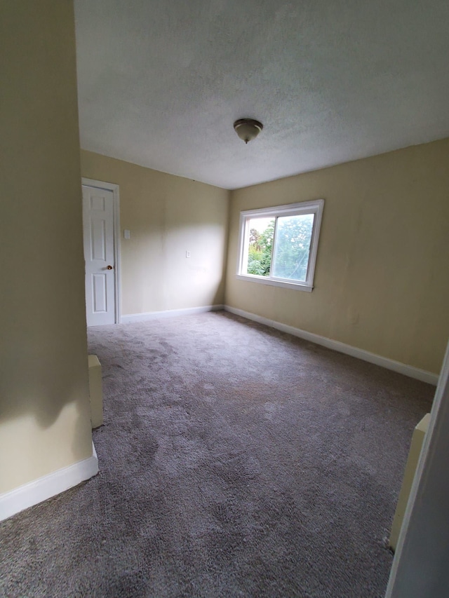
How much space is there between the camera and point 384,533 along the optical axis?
3.72 feet

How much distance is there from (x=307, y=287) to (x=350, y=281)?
0.61 metres

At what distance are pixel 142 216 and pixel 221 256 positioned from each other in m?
1.70

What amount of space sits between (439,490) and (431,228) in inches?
115

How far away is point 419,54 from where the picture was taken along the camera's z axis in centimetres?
146

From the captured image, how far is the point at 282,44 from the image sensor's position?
1.46 m

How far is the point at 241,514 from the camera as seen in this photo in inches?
46.2

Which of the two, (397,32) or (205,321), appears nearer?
(397,32)

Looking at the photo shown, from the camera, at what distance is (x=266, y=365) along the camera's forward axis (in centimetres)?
276

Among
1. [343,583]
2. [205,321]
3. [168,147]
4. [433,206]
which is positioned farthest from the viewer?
[205,321]

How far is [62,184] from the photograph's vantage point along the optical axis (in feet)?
3.40

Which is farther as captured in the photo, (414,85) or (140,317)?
(140,317)

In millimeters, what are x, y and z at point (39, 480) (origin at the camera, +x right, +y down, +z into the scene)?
(-868, 853, 1168)

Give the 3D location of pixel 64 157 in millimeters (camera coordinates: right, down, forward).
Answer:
(-656, -583, 1023)

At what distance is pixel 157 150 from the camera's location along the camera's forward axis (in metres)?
3.06

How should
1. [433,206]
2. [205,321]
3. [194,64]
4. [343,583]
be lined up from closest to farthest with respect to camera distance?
1. [343,583]
2. [194,64]
3. [433,206]
4. [205,321]

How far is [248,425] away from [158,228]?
3289 millimetres

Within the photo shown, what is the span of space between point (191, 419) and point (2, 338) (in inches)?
49.9

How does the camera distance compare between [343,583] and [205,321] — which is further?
[205,321]

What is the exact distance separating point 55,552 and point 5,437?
0.50 metres

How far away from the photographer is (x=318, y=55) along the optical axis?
4.97 ft

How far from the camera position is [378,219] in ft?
9.43

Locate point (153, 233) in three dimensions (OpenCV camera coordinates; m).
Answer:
(-1.14, -1.05, 4.00)
